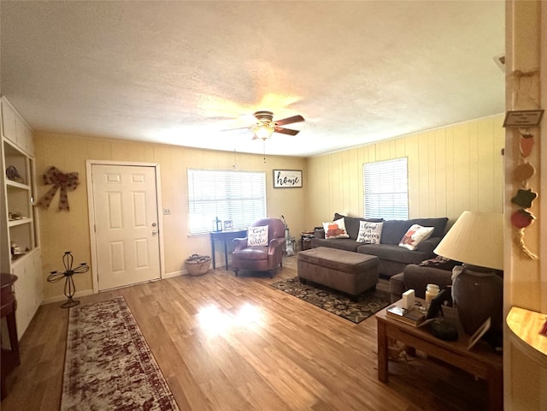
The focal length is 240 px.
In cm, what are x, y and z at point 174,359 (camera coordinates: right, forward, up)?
(-87, 210, -136)

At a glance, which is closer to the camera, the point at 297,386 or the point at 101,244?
the point at 297,386

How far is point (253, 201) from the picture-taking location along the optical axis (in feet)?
18.2

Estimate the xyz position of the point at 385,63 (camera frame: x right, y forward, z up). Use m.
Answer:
(0.89, 1.89, 1.13)

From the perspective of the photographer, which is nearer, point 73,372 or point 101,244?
point 73,372

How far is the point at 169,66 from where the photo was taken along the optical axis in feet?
5.99

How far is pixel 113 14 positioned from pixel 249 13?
75cm

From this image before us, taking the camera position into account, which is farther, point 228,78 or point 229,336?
point 229,336

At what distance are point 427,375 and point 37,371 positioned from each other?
3.19 metres

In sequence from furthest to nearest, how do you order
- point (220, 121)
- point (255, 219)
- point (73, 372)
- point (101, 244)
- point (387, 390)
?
1. point (255, 219)
2. point (101, 244)
3. point (220, 121)
4. point (73, 372)
5. point (387, 390)

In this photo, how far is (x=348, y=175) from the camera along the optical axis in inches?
209

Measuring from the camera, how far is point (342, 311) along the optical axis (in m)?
2.83

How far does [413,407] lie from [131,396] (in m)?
1.94

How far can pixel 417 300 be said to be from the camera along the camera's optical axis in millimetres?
1956

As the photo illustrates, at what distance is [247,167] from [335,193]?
216 cm

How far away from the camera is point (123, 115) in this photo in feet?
9.19

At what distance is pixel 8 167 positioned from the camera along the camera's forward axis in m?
2.74

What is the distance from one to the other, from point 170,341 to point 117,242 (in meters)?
2.28

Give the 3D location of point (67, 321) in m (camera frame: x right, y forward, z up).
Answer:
(-2.45, 2.83, -1.38)

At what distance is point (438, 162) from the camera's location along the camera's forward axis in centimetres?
394

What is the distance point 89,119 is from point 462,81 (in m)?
4.09

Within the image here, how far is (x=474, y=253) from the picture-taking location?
50.7 inches

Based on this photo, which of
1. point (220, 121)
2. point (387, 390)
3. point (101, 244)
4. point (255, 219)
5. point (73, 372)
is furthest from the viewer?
point (255, 219)
